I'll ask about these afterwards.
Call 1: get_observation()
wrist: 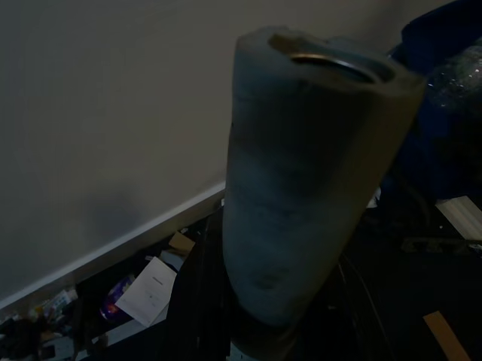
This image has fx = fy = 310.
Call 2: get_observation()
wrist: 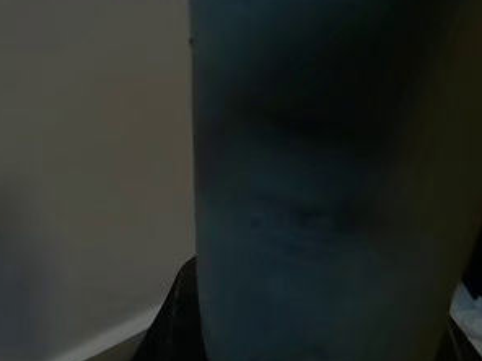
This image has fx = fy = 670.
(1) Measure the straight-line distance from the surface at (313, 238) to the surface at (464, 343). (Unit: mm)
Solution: 31
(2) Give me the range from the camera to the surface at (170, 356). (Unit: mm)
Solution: 71
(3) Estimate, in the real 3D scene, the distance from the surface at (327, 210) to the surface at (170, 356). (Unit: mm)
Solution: 28
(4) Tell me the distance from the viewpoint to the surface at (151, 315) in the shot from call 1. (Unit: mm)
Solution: 614
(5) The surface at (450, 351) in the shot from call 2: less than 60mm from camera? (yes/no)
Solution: No.
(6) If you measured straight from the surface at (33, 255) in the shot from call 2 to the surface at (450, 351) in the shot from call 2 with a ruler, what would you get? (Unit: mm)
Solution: 455
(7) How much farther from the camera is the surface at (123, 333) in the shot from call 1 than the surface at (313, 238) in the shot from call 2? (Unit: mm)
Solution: 553
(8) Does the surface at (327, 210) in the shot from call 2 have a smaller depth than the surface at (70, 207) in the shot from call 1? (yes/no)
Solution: Yes.
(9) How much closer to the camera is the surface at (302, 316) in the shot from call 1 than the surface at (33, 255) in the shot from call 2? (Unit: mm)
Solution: 420
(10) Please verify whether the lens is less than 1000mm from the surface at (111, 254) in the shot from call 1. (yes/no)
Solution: Yes.
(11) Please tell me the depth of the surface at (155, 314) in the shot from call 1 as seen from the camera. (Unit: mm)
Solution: 614
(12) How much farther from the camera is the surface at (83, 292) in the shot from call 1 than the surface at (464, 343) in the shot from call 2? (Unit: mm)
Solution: 573
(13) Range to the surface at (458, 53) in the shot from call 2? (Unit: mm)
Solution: 52
